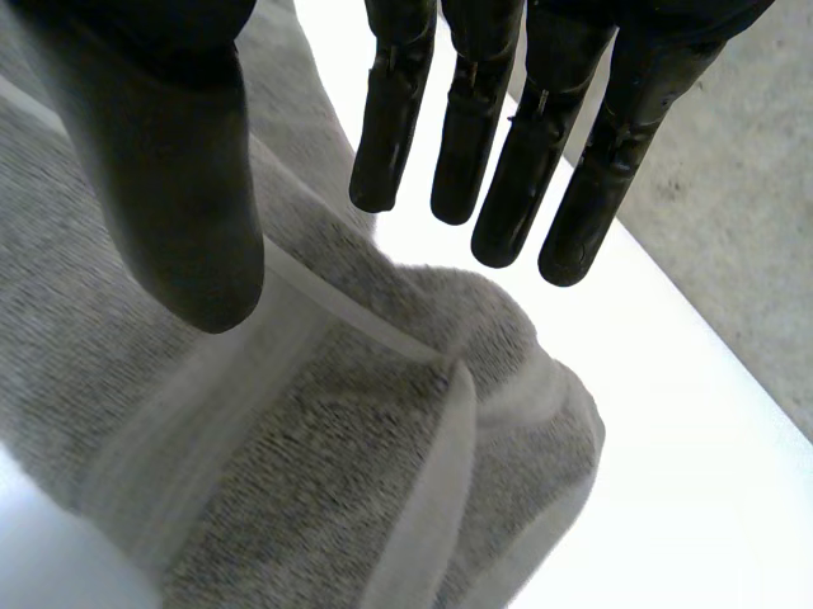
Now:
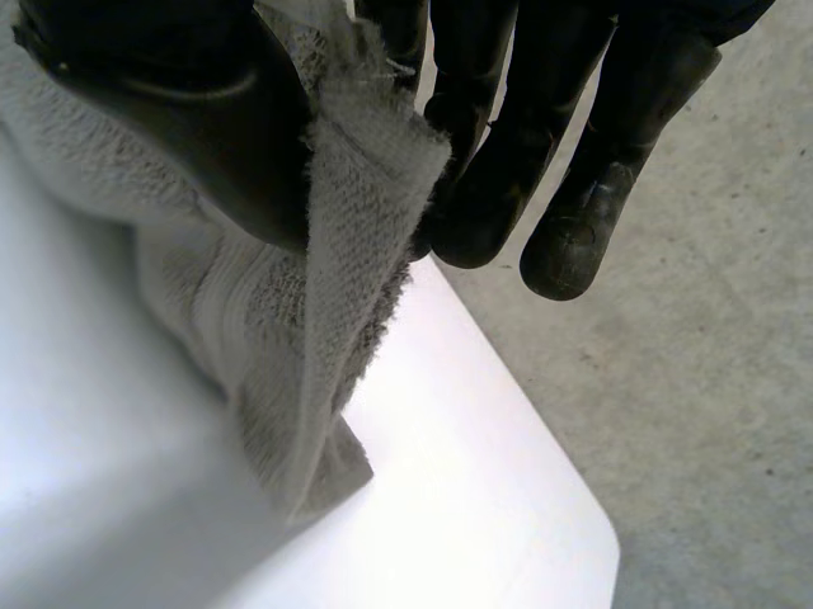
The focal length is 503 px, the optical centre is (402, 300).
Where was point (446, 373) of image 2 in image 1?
[646, 330]
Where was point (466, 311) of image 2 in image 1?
[649, 257]
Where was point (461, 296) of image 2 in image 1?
[641, 240]
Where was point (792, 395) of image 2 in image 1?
out of view
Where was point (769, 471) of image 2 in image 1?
out of view
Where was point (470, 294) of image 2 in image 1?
[653, 237]
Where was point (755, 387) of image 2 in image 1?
out of view
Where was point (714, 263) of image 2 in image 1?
out of view
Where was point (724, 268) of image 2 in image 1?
out of view
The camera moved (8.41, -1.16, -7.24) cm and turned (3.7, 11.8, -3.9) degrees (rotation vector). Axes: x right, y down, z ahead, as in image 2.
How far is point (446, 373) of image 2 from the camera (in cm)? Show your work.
Same point in image 1: (646, 330)
Lens distortion: small
Corrected for the turn = (646, 330) rotated by (-3.7, -11.8, 3.9) degrees = (526, 372)
Parallax in x = 526 - 446 = 80 px
Pixels from centre = 526 - 402 = 124 px
Depth = (focal length * move right - pixels from centre * move ahead) / parallax = (503 * 8.41 - 124 * (-7.24)) / 80 = (4230.23 - (-897.76)) / 80 = 5127.99 / 80 = 64.1 cm
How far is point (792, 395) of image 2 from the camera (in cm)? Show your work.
Same point in image 1: out of view, so can't triangulate
Estimated depth ~ 58.8 cm
